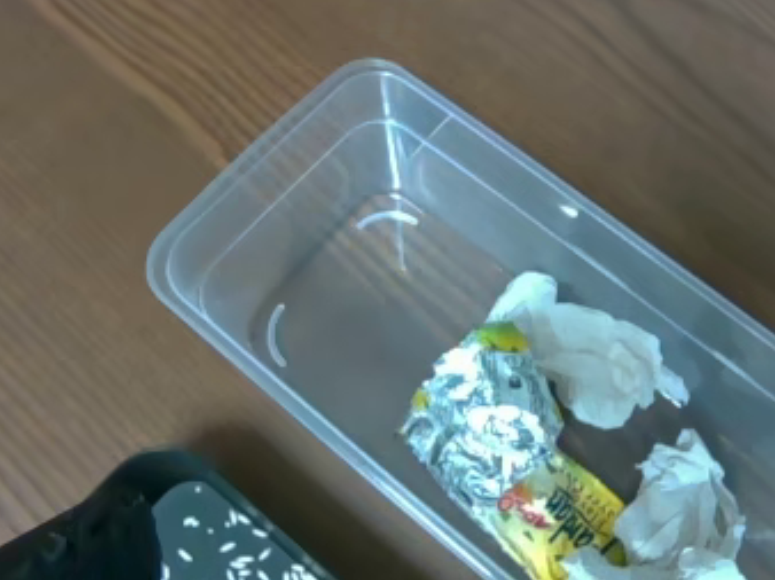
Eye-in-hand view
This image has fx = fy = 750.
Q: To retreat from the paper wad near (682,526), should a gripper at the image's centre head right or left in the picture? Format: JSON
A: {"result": "left"}
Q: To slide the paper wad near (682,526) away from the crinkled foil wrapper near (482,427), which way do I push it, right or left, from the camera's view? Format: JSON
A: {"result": "right"}
